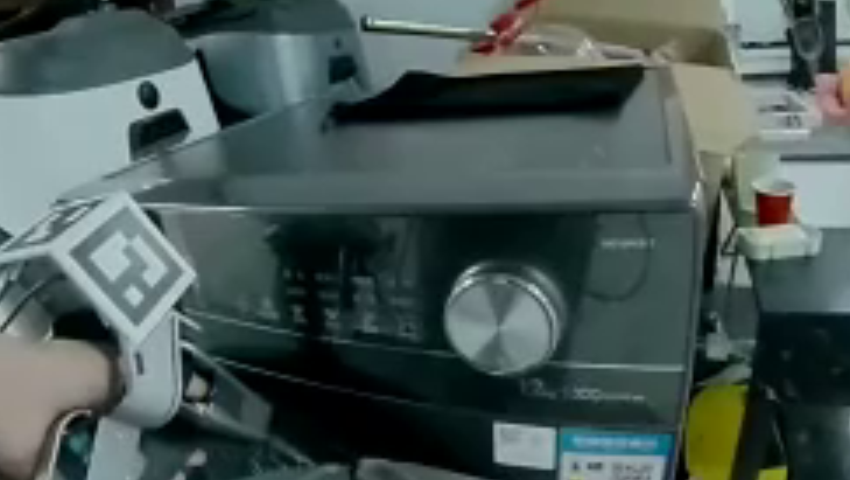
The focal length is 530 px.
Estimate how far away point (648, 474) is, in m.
0.29
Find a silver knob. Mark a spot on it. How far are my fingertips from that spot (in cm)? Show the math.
Where the fingertips would meet: pixel (329, 449), depth ≈ 10.7 cm
Silver knob: pixel (501, 320), depth ≈ 28.3 cm
Ahead = object depth − fingertip depth = 28.3 − 10.7 = 17.6 cm
Right of the fingertips ≈ 8.4 cm
Down from the fingertips ≈ 1.4 cm
Total distance = √(ahead² + right² + down²) = √(17.6² + 8.4² + 1.4²) = 19.6 cm
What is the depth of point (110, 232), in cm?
26.1
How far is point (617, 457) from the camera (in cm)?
29.4
